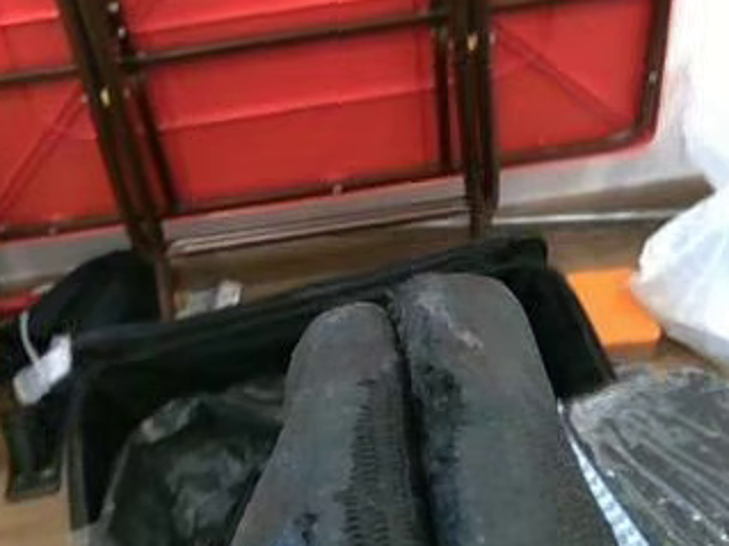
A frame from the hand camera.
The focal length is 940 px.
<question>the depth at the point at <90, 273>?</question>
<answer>around 1192 millimetres</answer>
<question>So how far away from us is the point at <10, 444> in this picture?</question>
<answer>around 1127 millimetres</answer>
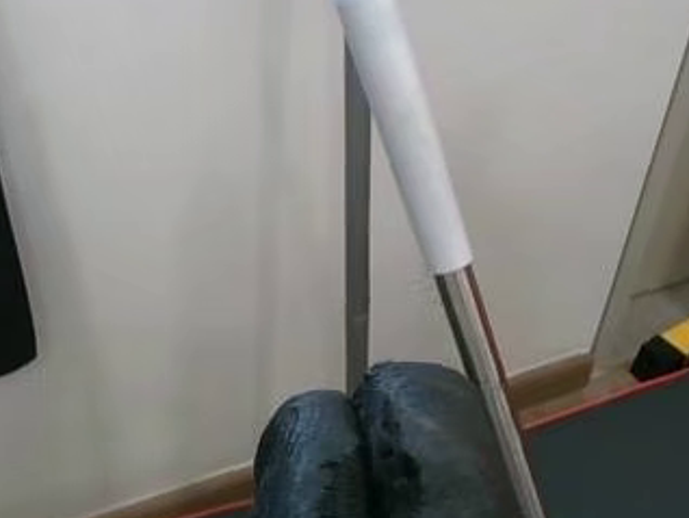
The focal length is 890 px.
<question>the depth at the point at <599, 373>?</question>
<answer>around 1258 millimetres</answer>
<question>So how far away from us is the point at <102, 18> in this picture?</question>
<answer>around 633 millimetres</answer>
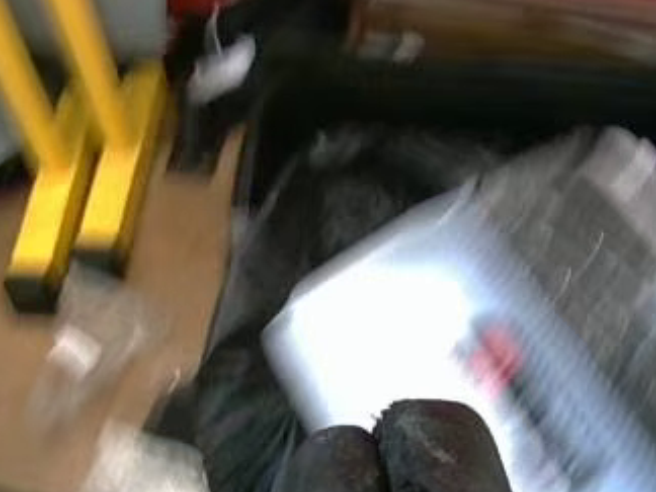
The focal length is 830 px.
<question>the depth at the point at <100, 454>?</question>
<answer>around 844 millimetres</answer>
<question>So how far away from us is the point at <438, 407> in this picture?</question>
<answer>around 87 millimetres</answer>
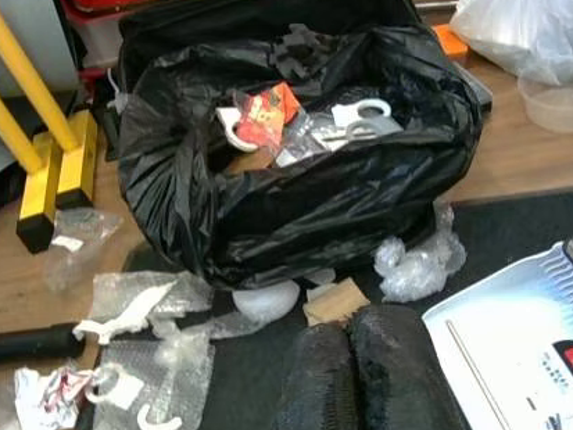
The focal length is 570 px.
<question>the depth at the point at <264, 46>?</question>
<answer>around 944 millimetres</answer>
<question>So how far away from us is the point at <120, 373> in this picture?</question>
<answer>around 802 millimetres</answer>
